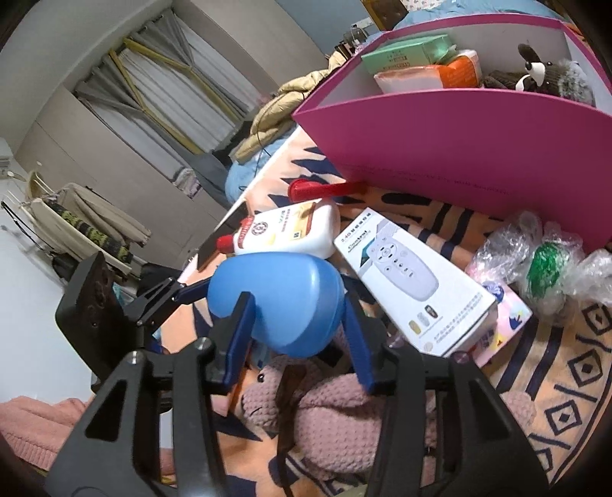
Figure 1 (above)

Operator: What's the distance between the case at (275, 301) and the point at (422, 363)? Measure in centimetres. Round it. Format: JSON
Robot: {"answer_cm": 8}
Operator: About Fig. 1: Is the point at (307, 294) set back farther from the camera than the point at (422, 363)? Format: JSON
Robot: {"answer": true}
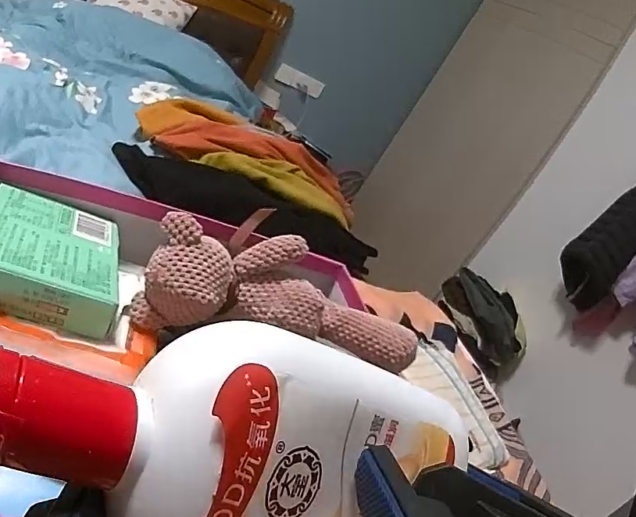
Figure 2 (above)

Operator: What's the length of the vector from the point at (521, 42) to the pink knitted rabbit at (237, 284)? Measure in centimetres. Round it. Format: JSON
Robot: {"answer_cm": 224}
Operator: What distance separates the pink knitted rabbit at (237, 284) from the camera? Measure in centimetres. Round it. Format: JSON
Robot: {"answer_cm": 30}
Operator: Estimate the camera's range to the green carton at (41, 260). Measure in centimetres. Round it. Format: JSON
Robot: {"answer_cm": 23}
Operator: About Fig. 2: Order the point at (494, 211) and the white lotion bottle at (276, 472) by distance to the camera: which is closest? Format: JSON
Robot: {"answer": "white lotion bottle at (276, 472)"}
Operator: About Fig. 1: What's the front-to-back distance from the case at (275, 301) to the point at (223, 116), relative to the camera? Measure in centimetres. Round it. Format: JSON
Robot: {"answer_cm": 208}
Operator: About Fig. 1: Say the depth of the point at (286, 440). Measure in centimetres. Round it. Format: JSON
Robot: {"answer_cm": 10}
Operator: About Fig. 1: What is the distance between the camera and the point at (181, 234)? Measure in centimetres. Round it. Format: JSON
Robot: {"answer_cm": 198}
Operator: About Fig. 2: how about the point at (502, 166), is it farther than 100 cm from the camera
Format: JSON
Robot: {"answer": true}
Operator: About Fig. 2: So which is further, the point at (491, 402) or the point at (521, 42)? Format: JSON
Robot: {"answer": "point at (521, 42)"}
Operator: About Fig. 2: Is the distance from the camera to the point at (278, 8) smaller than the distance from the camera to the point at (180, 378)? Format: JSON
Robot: {"answer": false}
